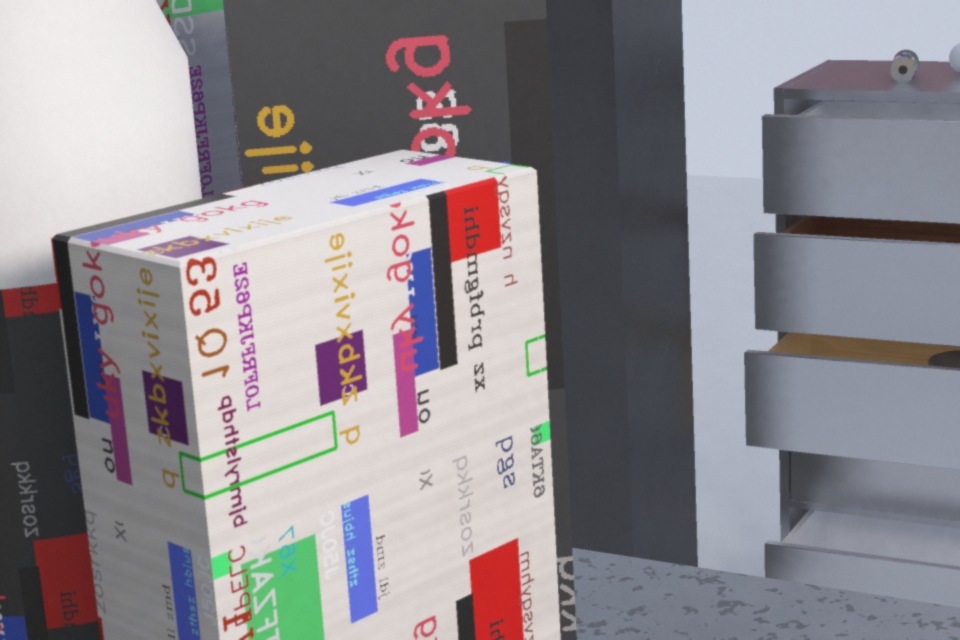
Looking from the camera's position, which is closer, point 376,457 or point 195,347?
point 195,347

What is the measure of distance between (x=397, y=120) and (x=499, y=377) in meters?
0.08

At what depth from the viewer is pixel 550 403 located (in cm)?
44.1

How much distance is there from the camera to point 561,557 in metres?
0.45

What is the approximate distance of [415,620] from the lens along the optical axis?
0.36 m

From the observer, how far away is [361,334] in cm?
34.3

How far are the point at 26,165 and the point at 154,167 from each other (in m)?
0.03

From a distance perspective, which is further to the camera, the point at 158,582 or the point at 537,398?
the point at 537,398

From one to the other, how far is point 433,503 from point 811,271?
1.95 m

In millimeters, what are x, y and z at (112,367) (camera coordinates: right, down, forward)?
(-65, 8, 333)

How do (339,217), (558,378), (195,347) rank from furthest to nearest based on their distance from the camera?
(558,378) > (339,217) > (195,347)

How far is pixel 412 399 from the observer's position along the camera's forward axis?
355 mm

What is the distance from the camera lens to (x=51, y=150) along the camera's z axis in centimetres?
35.3

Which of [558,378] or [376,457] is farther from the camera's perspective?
[558,378]

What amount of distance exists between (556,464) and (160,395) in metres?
0.14

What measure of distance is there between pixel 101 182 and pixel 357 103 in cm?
7.5

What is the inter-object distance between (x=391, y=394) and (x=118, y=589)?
63 mm

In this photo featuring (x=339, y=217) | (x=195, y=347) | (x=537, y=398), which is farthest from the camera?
(x=537, y=398)

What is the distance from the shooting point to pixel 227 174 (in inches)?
21.21

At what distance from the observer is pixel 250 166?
1.362 ft

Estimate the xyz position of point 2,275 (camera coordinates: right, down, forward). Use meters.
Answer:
(-0.091, -0.008, 0.356)

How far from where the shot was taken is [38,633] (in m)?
0.38

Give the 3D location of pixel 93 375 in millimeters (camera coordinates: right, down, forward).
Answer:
(-70, 10, 338)
